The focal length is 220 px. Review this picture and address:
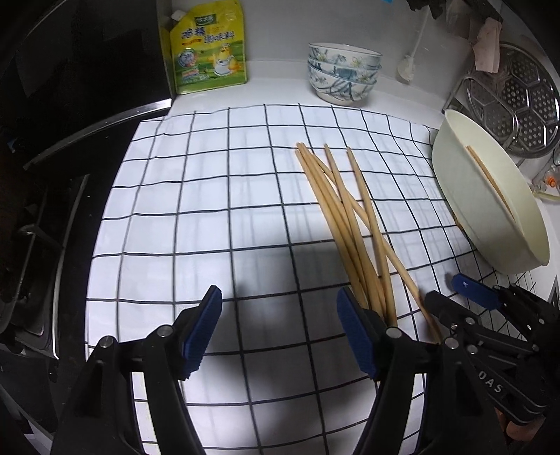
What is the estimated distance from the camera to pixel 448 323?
0.107 m

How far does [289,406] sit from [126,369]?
0.369ft

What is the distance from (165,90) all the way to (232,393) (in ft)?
1.318

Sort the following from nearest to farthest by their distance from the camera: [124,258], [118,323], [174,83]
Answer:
1. [118,323]
2. [124,258]
3. [174,83]

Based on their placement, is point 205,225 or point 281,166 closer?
point 205,225

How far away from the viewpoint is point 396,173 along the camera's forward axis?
0.232 m

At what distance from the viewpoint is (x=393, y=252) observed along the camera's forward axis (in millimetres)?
175

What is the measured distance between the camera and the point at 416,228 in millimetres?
195

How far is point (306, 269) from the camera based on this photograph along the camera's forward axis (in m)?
0.166

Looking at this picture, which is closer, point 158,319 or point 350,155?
point 158,319

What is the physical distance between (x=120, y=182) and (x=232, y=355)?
0.203 m

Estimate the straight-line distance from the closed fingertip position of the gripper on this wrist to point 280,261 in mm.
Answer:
39

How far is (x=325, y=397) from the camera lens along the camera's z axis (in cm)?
11.9

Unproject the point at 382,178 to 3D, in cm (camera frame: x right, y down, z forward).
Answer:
(12.0, -6.5, 22.3)

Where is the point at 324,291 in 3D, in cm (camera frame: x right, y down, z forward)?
(3.5, 4.3, 15.9)

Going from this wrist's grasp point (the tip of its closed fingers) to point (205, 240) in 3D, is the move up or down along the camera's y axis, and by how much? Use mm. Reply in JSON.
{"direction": "up", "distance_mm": 30}

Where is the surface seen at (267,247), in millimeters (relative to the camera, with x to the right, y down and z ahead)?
(-9, 10, 171)

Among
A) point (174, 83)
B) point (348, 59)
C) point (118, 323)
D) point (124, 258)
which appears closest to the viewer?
point (118, 323)

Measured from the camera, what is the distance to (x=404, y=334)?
0.070m

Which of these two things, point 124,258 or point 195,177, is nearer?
point 124,258

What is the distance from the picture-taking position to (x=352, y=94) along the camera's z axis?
26.3cm

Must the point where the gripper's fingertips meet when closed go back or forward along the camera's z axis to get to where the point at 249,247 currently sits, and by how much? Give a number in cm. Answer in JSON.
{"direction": "forward", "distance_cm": 3.9}

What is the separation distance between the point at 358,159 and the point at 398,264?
0.133 m

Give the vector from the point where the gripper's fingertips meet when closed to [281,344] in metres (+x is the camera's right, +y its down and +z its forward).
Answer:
(0.002, 0.043, 0.007)

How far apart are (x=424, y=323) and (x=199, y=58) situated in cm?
47.2

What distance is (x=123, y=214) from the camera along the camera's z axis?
6.45 inches

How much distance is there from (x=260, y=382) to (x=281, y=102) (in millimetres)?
349
